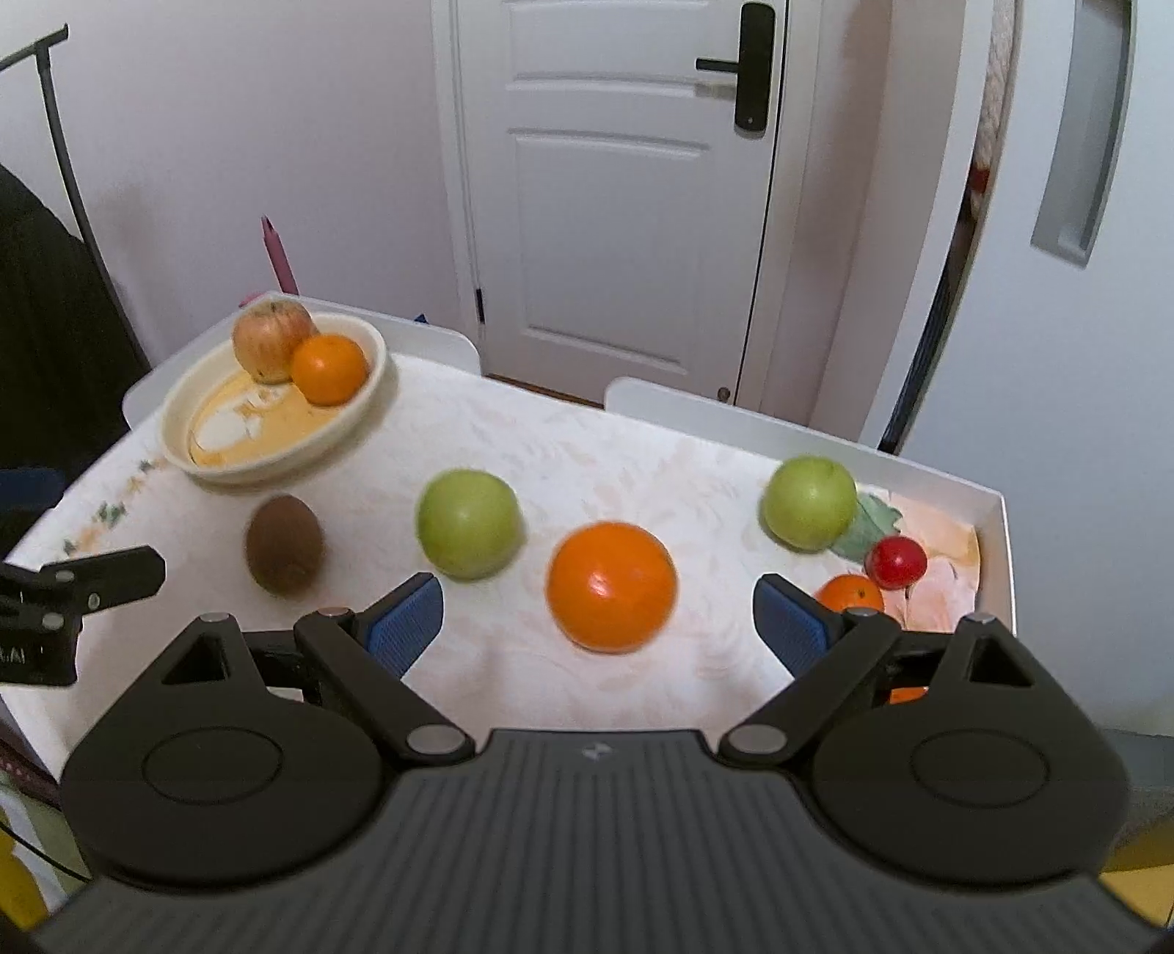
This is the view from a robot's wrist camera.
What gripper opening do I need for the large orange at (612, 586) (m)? About 0.060 meters across.
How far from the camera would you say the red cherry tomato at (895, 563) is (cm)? Around 26.4 centimeters.
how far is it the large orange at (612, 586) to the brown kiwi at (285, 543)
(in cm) Straight line: 17.5 centimeters.
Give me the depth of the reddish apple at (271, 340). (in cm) Maybe 36.8 centimeters.
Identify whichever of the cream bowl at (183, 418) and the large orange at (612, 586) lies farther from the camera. The more distant is the cream bowl.
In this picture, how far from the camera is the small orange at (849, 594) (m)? It's roughly 0.243 meters from the lens.
